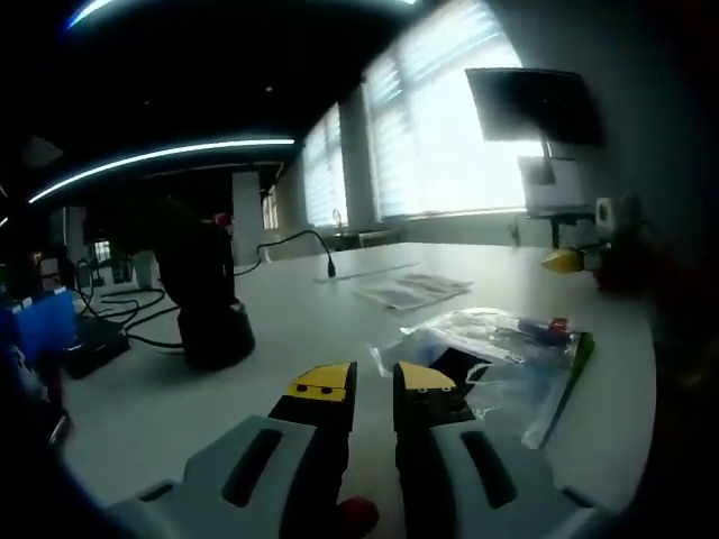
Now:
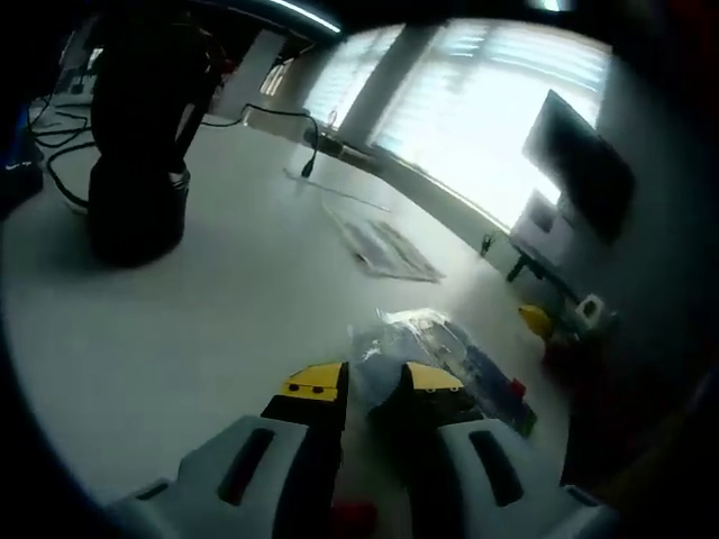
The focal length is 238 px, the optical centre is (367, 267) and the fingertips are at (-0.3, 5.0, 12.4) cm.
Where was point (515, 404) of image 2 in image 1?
[560, 339]
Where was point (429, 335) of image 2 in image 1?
[456, 327]
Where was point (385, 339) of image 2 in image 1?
[407, 346]
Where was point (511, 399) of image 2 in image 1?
[554, 337]
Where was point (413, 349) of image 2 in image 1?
[440, 341]
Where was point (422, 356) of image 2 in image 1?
[449, 342]
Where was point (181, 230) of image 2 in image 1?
[252, 338]
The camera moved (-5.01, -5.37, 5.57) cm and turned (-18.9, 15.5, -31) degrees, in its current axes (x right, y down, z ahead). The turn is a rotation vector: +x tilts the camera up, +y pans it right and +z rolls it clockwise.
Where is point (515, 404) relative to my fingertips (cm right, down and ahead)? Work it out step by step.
Same point in image 1: (560, 339)
Lens distortion: significant, but it mostly cancels in the depth
Without the rotation = (560, 339) rotated by (18.9, -15.5, 31) degrees = (432, 312)
Parallax in y = 312 - 404 = -92 px
Pixels from centre = 312 - 267 = 45 px
Depth = (focal length × move down - pixels from centre × move ahead) / parallax = (238 × (-5.37) - 45 × 5.57) / (-92) = (-1278.06 - 250.65) / (-92) = -1528.71 / (-92) = 16.6 cm
Right of the camera ≈ 14.0 cm
Down from the camera ≈ 13.1 cm
From the fingertips = (right, down, depth) - fingertips = (14.0, 13.1, 16.6) - (-0.3, 5.0, 12.4) = (14.3, 8.1, 4.2) cm
If I closed now, would that point be between the fingertips? no
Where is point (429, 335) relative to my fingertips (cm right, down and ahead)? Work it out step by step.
Same point in image 1: (456, 327)
Lens distortion: small
Without the rotation = (456, 327) rotated by (18.9, -15.5, 31) degrees = (369, 267)
Parallax in y = 267 - 335 = -68 px
Pixels from centre = 267 - 267 = 0 px
Depth = (focal length × move down - pixels from centre × move ahead) / parallax = (238 × (-5.37) - 0 × 5.57) / (-68) = (-1278.06 - 0) / (-68) = -1278.06 / (-68) = 18.8 cm
Right of the camera ≈ 5.1 cm
Down from the camera ≈ 5.7 cm
From the fingertips = (right, down, depth) - fingertips = (5.1, 5.7, 18.8) - (-0.3, 5.0, 12.4) = (5.4, 0.7, 6.4) cm
If I closed now, would that point be between the fingertips? no
